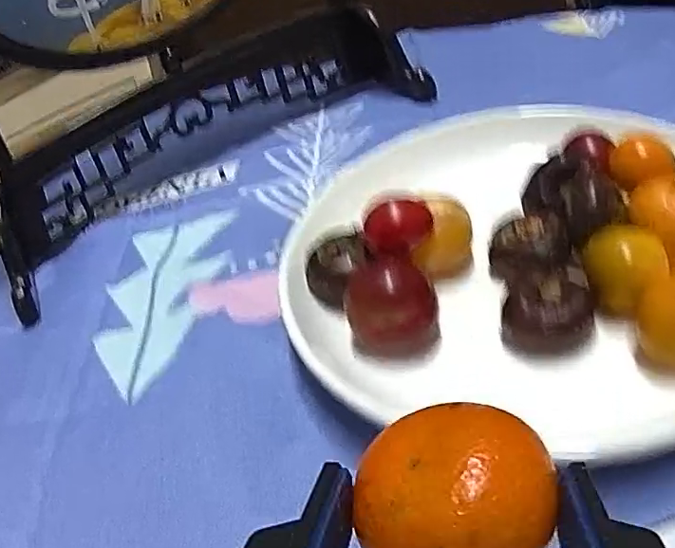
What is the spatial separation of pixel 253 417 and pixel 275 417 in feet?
0.04

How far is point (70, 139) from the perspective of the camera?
0.43 m

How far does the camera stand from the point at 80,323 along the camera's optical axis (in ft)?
1.21

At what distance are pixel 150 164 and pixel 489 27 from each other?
1.347ft

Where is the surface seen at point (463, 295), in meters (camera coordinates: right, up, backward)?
(0.060, -0.010, -0.272)

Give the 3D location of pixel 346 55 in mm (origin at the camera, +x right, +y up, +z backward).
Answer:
(2, 206, -526)

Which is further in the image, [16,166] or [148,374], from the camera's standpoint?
[16,166]

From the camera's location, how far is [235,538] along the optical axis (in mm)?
212

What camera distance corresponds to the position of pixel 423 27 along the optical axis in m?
1.14

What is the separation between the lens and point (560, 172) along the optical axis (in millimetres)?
277

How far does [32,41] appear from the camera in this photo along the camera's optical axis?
14.99 inches

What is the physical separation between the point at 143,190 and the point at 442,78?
0.29 m

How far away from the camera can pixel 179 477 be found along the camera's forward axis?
0.800 feet

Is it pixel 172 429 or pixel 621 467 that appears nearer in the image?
pixel 621 467

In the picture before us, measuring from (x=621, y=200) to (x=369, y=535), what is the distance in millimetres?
207

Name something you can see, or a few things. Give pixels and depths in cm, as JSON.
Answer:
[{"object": "blue tablecloth", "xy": [80, 470], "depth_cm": 26.4}, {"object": "orange", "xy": [455, 503], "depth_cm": 10.1}]

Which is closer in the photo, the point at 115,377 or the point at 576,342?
the point at 576,342

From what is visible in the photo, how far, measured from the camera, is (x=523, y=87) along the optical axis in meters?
0.47
